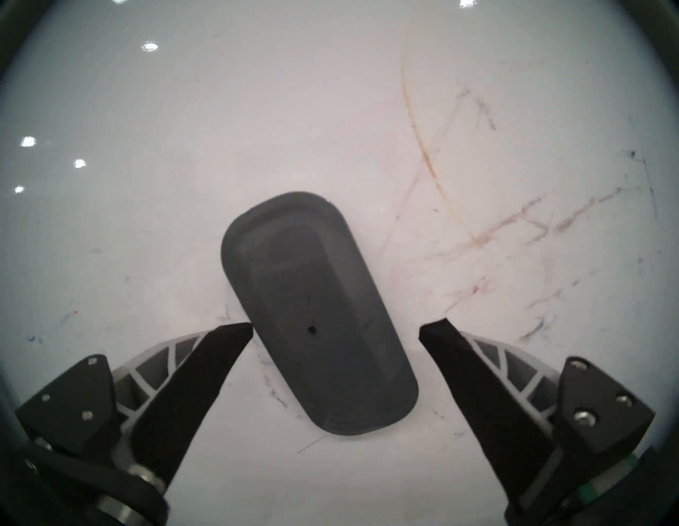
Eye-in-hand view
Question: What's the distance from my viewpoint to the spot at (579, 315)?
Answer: 129 millimeters or so.

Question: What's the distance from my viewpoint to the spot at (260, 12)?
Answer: 104 millimeters or so.

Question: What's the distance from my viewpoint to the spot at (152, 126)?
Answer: 119 millimeters or so.

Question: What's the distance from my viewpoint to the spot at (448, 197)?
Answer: 120 millimeters or so.

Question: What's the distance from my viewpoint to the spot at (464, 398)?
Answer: 72 millimeters or so.

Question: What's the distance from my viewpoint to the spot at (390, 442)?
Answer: 153 millimeters or so.

